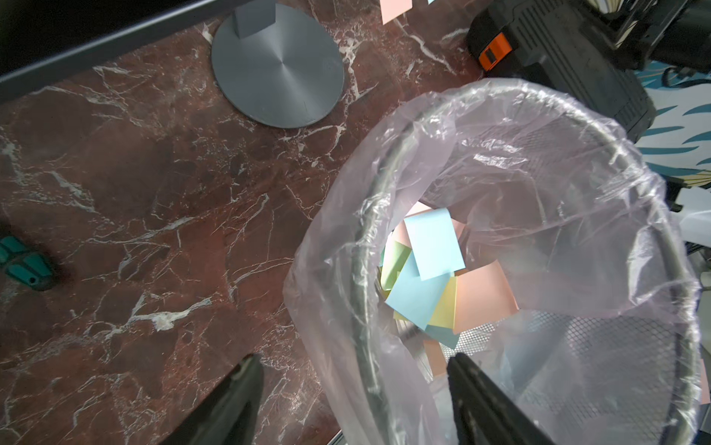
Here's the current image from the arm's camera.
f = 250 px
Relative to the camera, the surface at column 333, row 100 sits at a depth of 0.407 metres.
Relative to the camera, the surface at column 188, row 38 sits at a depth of 0.370 metres.
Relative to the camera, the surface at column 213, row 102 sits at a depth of 0.367 metres.
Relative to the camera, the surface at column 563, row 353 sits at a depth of 0.217 metres.
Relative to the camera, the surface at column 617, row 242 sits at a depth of 0.184 metres.
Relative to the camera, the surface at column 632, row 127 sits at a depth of 0.506 metres.
